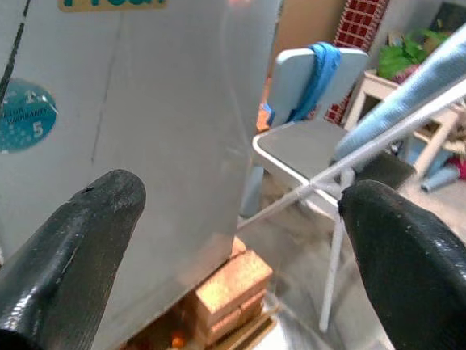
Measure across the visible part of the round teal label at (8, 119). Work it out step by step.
True span ≈ 5.8 cm
Edges: (5, 92), (12, 152)
Span in the image = √((12 − 5)² + (152 − 92)²) = 60 px
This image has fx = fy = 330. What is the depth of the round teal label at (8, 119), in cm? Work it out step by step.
Distance = focal length × true span / span in the image = 330 × 5.8 / 60 = 31.9 cm
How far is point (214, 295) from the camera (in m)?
0.771
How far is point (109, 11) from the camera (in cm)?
31.3
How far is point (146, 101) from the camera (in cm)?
39.7
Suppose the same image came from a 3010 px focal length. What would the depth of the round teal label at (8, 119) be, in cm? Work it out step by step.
Distance = focal length × true span / span in the image = 3010 × 5.8 / 60 = 291.0 cm
